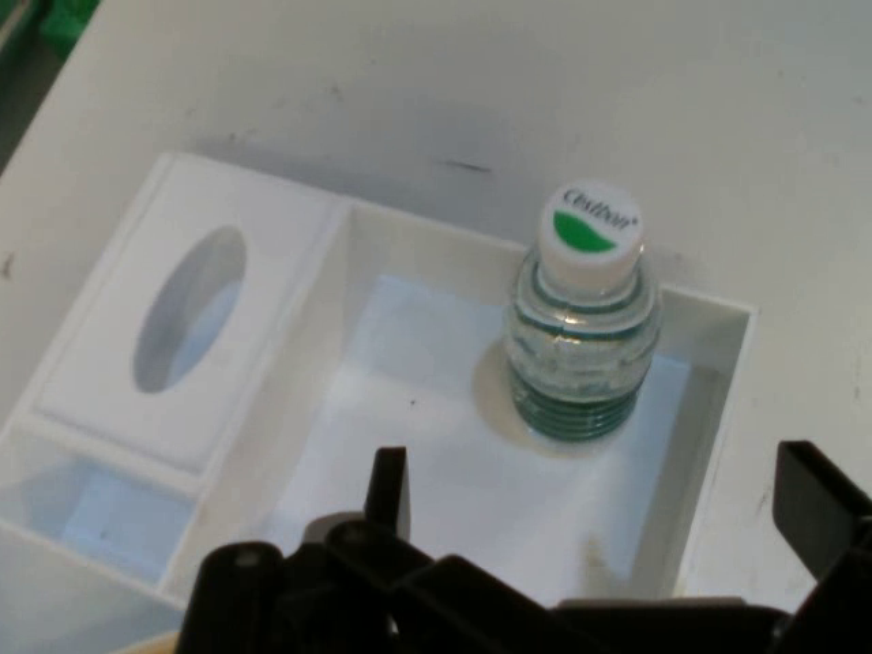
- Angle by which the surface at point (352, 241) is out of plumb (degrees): 0
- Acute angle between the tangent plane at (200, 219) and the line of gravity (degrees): 87
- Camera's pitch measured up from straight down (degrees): 25
